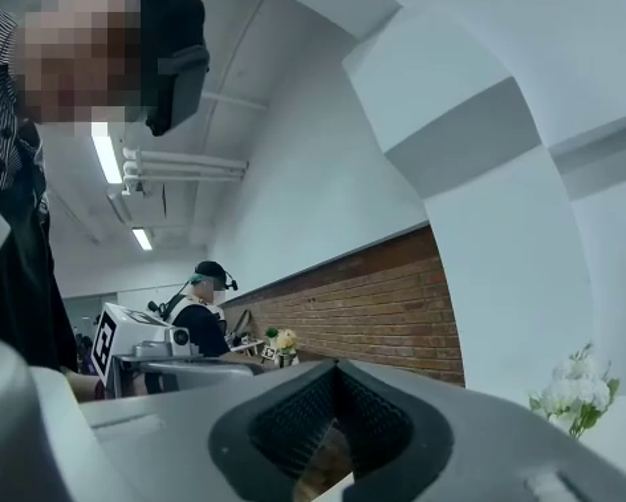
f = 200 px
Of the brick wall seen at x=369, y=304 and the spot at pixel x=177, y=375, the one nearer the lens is the spot at pixel x=177, y=375.
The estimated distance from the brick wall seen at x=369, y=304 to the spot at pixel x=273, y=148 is 5 feet.
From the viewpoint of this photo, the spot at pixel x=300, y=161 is 4 feet away.
